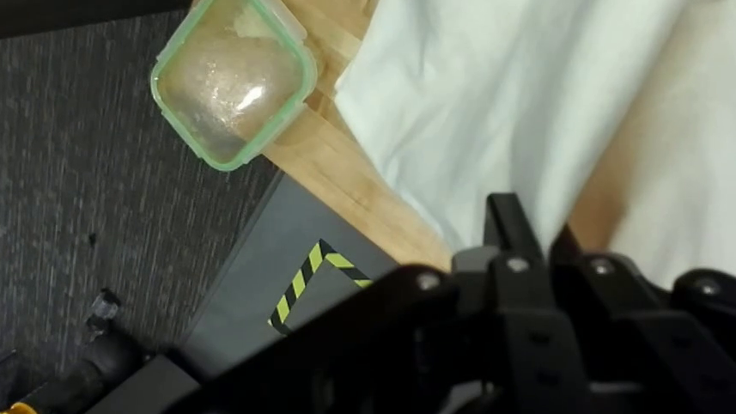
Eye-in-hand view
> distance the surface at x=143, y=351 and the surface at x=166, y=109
Best guess: 2.28 metres.
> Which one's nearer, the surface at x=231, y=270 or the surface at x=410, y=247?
The surface at x=410, y=247 is closer.
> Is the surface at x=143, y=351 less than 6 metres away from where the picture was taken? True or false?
True
